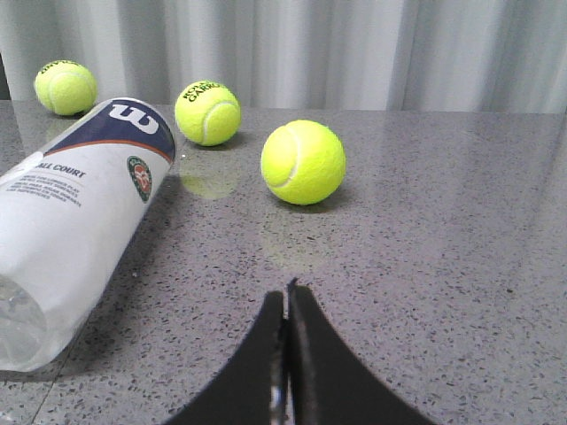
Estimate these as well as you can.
Which direction, left or right as seen in the image, should the ball at (x=303, y=161) be nudged to get it closer to the tennis can at (x=75, y=222)?

left

Suppose the tennis can at (x=75, y=222) and the ball at (x=303, y=161) swapped spots. In the image, which side of the ball at (x=303, y=161) would the tennis can at (x=75, y=222) then be on: right or left?

right

